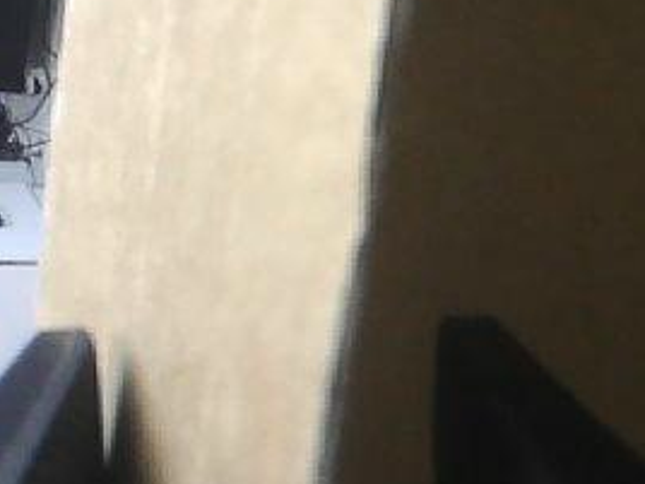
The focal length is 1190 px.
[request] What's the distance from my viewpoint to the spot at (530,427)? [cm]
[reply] 9.6 centimetres
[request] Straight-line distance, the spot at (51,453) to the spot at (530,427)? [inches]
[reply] 1.5 inches
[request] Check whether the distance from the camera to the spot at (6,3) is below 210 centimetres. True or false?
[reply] False
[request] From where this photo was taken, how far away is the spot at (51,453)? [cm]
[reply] 9.7 centimetres
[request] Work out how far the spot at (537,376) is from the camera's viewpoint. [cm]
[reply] 10.5 centimetres
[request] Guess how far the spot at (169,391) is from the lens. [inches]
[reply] 4.3 inches
